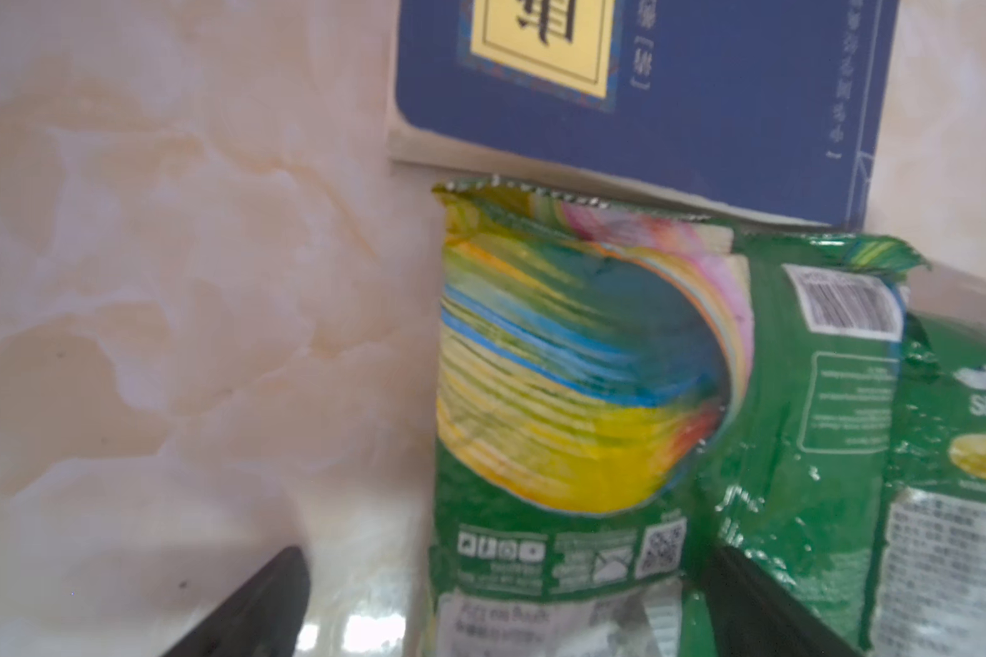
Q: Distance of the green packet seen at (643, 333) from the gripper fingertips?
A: 0.059 meters from the fingertips.
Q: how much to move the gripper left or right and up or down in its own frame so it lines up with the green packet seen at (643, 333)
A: Go 0.028 meters right and 0.050 meters up.
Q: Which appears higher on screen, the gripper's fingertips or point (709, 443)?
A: In the picture, point (709, 443) appears higher than the gripper's fingertips.
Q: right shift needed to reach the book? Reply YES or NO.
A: YES.
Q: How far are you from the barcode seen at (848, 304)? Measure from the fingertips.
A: Something like 0.101 meters.
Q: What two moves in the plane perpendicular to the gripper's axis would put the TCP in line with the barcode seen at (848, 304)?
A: Move 0.083 meters right and 0.048 meters up.
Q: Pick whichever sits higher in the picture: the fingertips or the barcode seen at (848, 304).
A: In the picture, the barcode seen at (848, 304) appears higher than the fingertips.
